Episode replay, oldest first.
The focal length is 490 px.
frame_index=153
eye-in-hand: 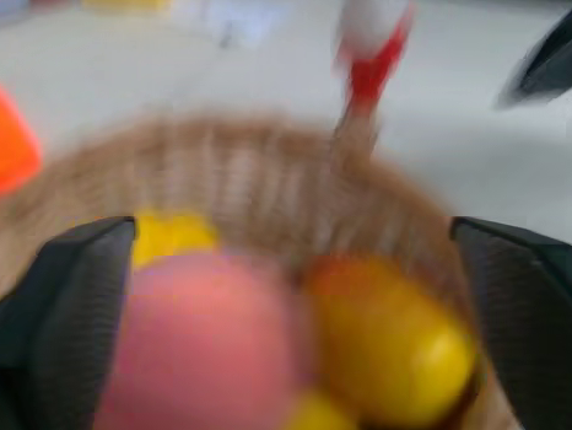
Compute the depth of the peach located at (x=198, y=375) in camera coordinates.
The camera is 142 mm from the peach located at (x=198, y=375).

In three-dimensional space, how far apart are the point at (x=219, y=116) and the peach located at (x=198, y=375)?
120 mm or so.

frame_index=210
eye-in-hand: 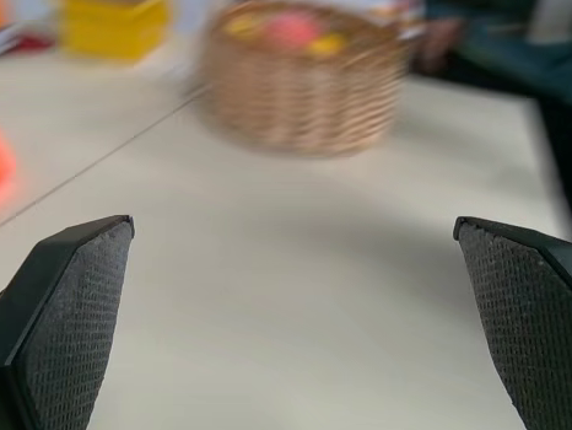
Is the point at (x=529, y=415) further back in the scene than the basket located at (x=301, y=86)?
No

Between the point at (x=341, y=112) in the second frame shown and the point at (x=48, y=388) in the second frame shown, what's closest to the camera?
The point at (x=48, y=388) in the second frame shown is the nearer one.

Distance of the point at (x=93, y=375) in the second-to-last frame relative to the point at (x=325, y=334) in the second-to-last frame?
I get 114 mm.

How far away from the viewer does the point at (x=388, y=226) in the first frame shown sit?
I'd estimate 218 mm.

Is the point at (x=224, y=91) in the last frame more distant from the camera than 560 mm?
No

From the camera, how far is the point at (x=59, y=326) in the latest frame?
The depth is 66 mm.

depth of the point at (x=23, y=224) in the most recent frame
That's 315 mm.

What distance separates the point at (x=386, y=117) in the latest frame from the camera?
The point at (x=386, y=117) in the latest frame sits about 468 mm away.

